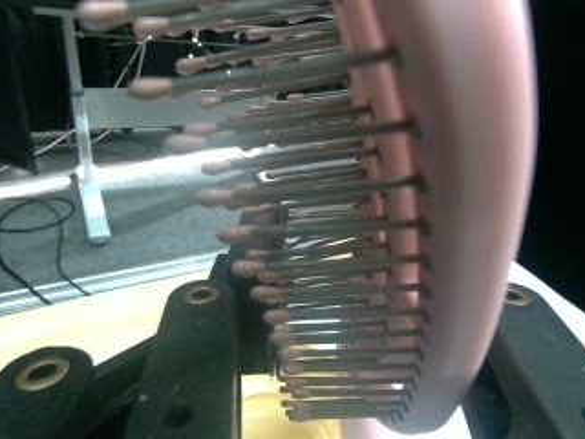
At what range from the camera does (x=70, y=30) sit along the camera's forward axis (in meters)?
1.258

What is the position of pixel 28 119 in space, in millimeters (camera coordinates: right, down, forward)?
(-879, -332, 1321)

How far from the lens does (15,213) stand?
139.4 centimetres

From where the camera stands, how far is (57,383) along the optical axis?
0.058 m

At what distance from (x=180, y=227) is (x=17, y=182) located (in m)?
0.671

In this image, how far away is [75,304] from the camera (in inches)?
15.61

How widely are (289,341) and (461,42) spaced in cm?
5.9

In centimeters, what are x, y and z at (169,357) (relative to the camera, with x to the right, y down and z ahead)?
(-1.9, 2.2, 6.2)

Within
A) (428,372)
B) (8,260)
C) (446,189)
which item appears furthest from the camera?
(8,260)

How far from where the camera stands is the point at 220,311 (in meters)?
0.073

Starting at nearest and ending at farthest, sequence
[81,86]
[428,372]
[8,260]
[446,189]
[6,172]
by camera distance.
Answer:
[446,189] → [428,372] → [8,260] → [81,86] → [6,172]

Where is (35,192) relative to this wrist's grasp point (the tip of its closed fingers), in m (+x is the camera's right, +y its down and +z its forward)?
(-0.985, -0.102, 1.394)

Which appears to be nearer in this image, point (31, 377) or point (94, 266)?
point (31, 377)

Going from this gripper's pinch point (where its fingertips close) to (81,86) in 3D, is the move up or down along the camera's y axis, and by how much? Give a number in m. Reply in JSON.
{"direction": "up", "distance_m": 0.458}

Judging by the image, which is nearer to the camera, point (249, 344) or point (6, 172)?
point (249, 344)

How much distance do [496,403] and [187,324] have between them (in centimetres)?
5.3

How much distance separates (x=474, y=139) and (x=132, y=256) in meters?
1.404

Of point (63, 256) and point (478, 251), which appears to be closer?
point (478, 251)

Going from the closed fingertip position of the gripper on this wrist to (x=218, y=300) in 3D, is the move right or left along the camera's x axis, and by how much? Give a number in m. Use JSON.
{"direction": "left", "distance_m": 0.025}

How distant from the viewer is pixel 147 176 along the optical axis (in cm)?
173.5

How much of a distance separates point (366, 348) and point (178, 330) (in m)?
0.034

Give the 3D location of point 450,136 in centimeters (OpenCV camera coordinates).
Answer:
(1.8, -0.9, 4.4)

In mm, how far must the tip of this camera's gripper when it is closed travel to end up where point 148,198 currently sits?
1607

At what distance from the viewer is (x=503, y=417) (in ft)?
0.199

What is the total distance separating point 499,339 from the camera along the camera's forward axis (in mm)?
65

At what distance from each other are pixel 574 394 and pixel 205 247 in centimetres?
141.3

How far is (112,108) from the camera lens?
4.919ft
